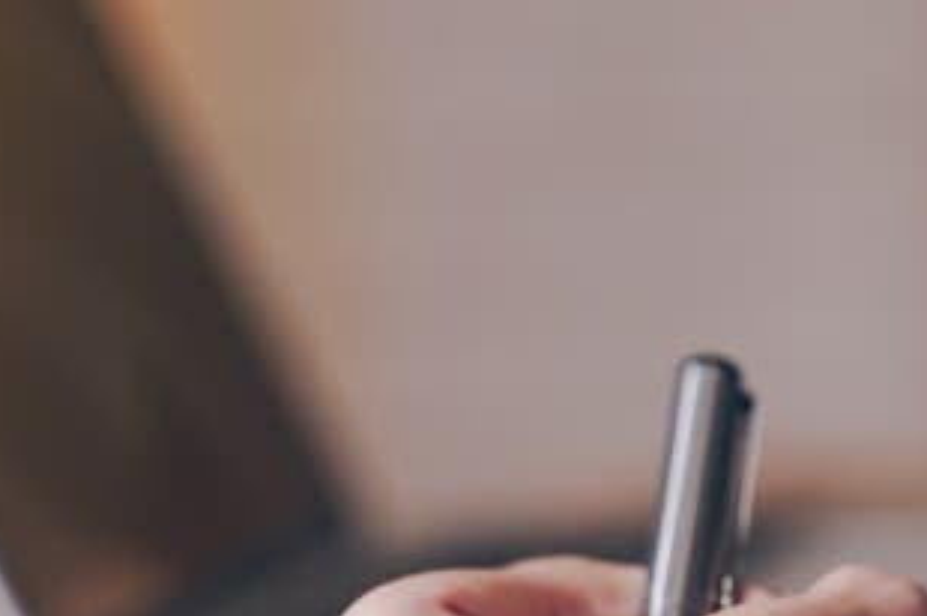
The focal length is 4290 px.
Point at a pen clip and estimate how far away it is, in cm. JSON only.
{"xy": [740, 500], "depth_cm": 66.9}
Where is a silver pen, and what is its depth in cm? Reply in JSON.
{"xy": [671, 614], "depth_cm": 65.4}
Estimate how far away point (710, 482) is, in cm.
66.2
